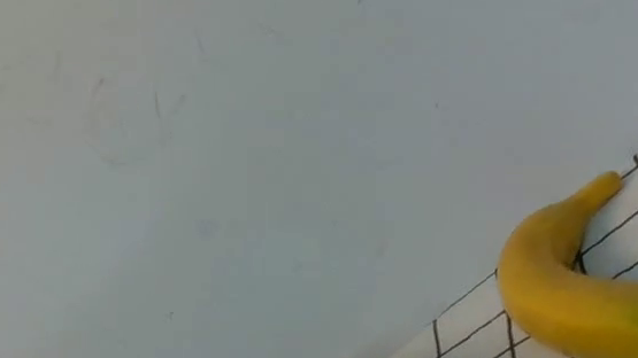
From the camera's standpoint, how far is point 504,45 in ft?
1.84

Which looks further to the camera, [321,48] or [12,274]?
[12,274]

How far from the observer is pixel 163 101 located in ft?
1.89

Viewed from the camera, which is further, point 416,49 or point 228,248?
point 228,248

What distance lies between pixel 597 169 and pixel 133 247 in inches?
10.48

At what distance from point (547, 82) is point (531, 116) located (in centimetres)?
2.0

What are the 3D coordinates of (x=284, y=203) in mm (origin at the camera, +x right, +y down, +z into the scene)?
(-20, 14, 595)

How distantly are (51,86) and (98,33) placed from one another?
0.134ft

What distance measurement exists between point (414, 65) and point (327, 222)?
0.10 metres

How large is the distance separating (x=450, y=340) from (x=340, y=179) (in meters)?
0.11

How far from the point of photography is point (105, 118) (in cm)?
58.0

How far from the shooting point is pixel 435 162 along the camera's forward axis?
584 millimetres

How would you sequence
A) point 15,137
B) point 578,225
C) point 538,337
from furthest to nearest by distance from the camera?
point 15,137 > point 578,225 > point 538,337

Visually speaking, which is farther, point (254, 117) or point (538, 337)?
point (254, 117)

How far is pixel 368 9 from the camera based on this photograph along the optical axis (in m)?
0.56

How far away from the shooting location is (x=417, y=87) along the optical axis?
1.868 feet

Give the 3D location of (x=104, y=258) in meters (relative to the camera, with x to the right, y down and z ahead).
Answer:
(-0.127, 0.047, 0.610)

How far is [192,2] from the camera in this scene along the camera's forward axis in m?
0.56

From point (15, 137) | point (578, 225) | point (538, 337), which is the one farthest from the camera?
point (15, 137)

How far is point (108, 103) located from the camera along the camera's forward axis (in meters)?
0.58

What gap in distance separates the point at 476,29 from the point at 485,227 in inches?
4.46

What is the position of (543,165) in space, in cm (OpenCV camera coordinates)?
(12.3, -0.7, 58.3)

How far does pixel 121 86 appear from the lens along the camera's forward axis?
57.3 centimetres
